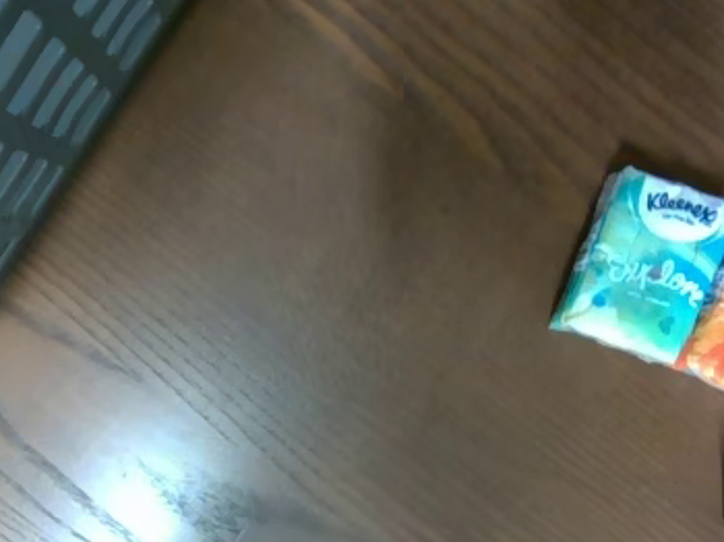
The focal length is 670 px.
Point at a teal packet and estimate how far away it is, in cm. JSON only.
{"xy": [665, 226], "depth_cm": 28.1}
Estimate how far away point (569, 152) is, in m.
0.310
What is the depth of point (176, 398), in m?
0.334
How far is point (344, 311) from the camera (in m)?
0.324
